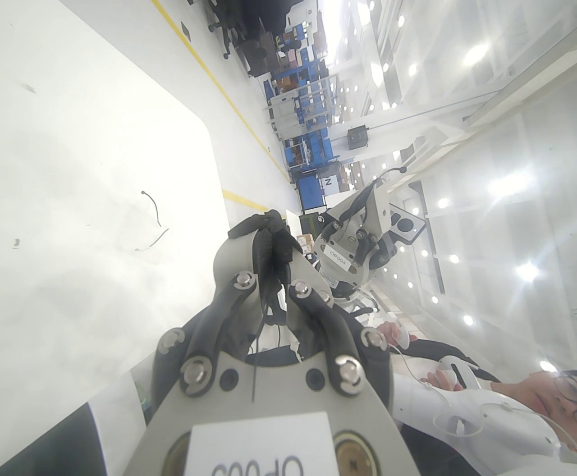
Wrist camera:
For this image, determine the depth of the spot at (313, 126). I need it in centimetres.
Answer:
525.5 cm
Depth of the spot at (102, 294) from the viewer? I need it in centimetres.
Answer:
30.1 cm
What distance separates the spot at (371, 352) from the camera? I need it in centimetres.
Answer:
6.9 cm
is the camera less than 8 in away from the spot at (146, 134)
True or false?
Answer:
false
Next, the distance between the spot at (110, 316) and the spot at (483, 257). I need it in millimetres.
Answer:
6279 mm
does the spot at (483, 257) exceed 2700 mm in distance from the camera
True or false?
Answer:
true
